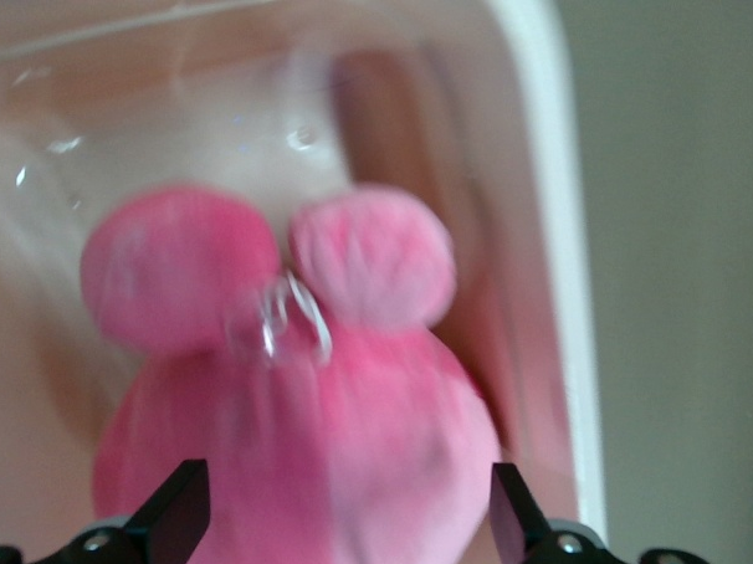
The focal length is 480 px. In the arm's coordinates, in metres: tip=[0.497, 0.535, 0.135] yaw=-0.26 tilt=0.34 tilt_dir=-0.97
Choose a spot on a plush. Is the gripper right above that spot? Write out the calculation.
Plush: at (298, 411)
Going straight down, the gripper lands at: (344, 440)
Offset right in the picture ≈ -0.015 m
Offset up in the picture ≈ 0.009 m
Picture right, in the arm's axes = (cos(yaw), sin(yaw)) = (cos(-0.26), sin(-0.26)) = (0.966, -0.257)
Picture up, in the arm's axes = (-sin(yaw), cos(yaw)) = (0.257, 0.966)
Move = offset right * picture right + offset up * picture up = -0.015 * (0.966, -0.257) + 0.009 * (0.257, 0.966) = (-0.012, 0.013) m
New position = tip + move = (0.497, 0.535) + (-0.012, 0.013) = (0.485, 0.548) m
Distance to move = sqrt((-0.012)^2 + 0.013^2) = 0.018 m
Lined up (within 0.02 m)? 0.018 < 0.02, so yes
